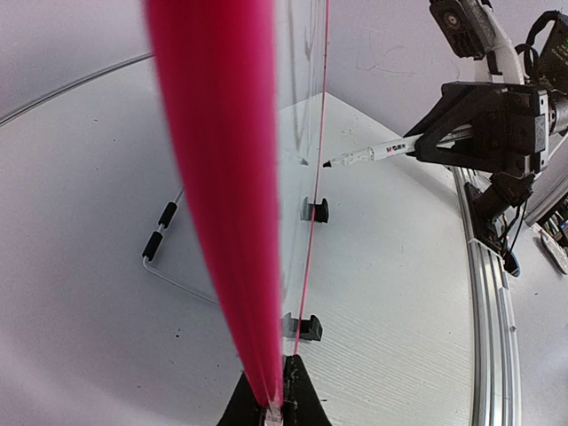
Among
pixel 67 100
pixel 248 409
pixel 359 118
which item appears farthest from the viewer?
pixel 359 118

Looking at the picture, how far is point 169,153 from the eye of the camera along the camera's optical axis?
35.8 cm

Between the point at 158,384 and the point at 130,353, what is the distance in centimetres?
3.2

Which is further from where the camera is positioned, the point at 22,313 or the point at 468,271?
the point at 468,271

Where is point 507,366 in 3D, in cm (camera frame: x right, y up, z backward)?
(32.3, -22.3, -29.6)

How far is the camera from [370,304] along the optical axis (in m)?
0.31

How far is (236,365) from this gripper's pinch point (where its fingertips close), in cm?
15.5

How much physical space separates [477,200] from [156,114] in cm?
63.8

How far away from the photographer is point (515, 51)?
0.16m

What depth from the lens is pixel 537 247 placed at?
608 mm

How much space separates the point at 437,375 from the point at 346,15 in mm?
707

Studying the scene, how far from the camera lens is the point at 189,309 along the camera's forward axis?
243 mm

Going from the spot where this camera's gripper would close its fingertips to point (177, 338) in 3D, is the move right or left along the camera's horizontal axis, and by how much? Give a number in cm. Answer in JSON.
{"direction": "left", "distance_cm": 8.1}

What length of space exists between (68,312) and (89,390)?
0.218 ft

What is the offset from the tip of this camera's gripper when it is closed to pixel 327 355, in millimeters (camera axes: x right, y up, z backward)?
(47, -85, -161)

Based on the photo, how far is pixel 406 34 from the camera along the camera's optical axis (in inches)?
22.17

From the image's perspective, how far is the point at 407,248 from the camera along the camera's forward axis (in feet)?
1.30

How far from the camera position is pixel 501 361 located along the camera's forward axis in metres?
0.30

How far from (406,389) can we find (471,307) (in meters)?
0.20

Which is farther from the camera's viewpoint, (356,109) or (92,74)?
(356,109)

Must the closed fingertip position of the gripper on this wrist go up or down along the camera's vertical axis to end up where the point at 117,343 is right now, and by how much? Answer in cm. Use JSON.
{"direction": "down", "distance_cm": 5.5}

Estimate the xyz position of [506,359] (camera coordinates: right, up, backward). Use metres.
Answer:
(0.326, -0.216, -0.305)

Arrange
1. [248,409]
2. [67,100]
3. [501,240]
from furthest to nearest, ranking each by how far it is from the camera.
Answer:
[501,240] → [67,100] → [248,409]

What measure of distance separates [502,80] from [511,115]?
38 mm

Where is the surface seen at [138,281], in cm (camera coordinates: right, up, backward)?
(-12.0, -6.5, -24.1)

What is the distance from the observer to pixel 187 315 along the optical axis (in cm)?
23.8

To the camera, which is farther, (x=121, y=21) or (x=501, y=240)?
(x=501, y=240)
